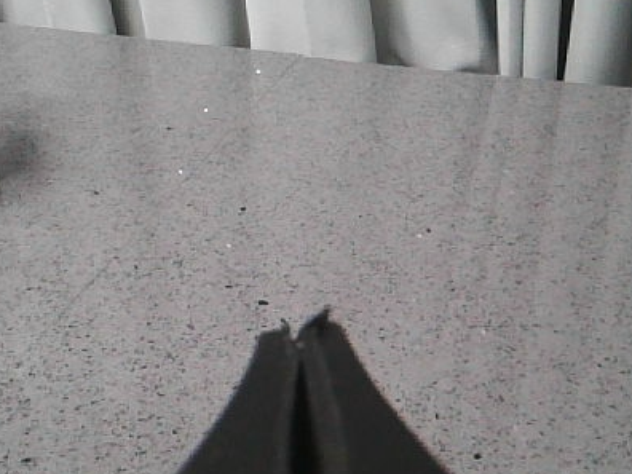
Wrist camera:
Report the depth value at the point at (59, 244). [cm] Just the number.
50.2

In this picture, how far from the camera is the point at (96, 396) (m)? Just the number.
0.396

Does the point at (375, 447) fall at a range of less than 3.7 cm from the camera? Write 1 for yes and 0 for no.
0

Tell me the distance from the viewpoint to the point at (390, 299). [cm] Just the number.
45.0

